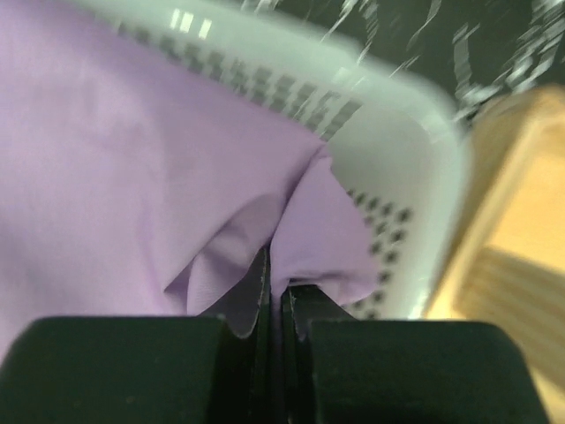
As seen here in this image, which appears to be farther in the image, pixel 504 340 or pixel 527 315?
pixel 527 315

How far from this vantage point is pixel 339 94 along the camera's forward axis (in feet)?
0.47

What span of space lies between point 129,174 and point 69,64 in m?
0.05

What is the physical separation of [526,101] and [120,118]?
0.729ft

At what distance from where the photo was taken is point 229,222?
14.2 cm

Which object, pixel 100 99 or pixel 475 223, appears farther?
pixel 475 223

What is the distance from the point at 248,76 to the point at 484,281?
0.556ft

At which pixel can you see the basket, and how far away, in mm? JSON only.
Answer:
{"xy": [388, 159], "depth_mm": 160}

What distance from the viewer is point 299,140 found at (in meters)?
0.14

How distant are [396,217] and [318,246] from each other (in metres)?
0.06

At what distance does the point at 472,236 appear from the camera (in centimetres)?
20.5

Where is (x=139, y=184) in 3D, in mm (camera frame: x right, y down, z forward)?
(-60, -13, 143)

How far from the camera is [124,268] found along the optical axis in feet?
0.51

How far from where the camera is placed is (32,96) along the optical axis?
0.14 metres

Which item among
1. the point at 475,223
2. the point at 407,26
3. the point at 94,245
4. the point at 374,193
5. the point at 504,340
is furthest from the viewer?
the point at 407,26

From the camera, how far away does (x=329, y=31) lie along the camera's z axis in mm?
232

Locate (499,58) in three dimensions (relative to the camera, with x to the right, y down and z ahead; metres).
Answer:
(0.154, -0.112, 0.243)

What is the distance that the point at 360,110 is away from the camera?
148mm
